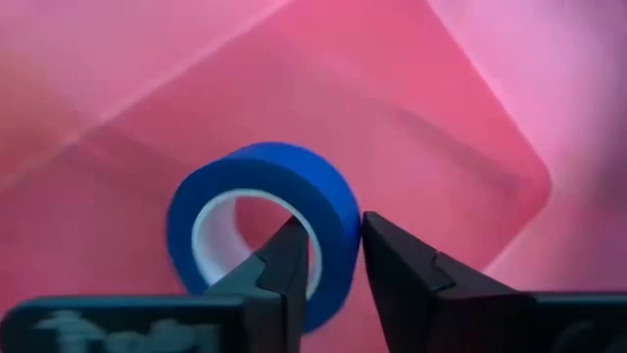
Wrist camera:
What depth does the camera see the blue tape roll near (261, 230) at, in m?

0.143m

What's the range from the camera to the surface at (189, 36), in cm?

14.3cm

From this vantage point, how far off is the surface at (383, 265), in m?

0.089m

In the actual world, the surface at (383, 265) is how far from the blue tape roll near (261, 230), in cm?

6.8cm

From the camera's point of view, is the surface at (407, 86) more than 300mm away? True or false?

False

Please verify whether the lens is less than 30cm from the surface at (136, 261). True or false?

True

